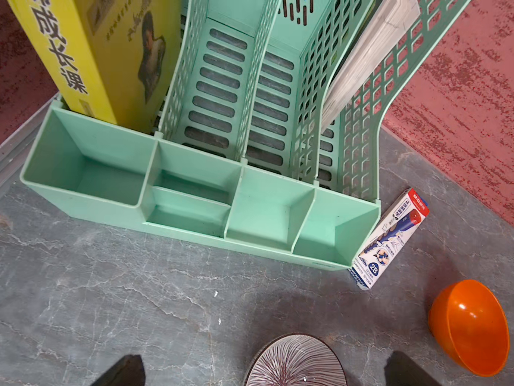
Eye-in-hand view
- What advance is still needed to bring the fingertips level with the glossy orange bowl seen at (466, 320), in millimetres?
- 209 mm.
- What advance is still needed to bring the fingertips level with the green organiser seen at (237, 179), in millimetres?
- 185 mm.
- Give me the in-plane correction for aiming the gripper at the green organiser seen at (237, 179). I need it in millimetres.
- Left 26 mm and up 8 mm.
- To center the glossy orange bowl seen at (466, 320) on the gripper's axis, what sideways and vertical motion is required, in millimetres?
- Right 301 mm and down 202 mm.
